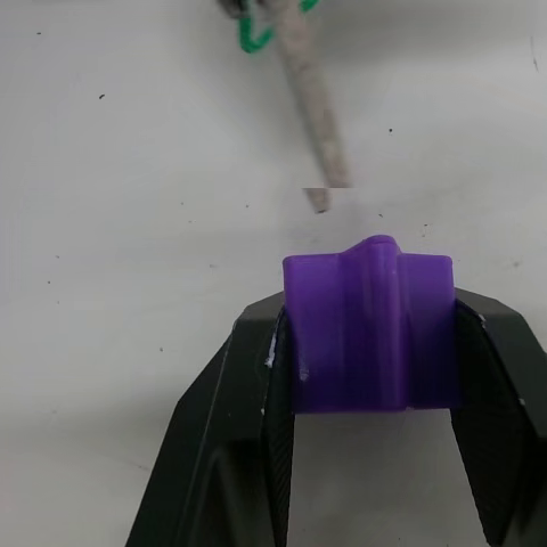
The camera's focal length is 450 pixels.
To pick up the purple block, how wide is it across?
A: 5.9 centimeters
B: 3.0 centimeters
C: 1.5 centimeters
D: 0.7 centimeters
B
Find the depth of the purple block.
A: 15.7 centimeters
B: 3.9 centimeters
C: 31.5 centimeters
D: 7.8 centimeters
D
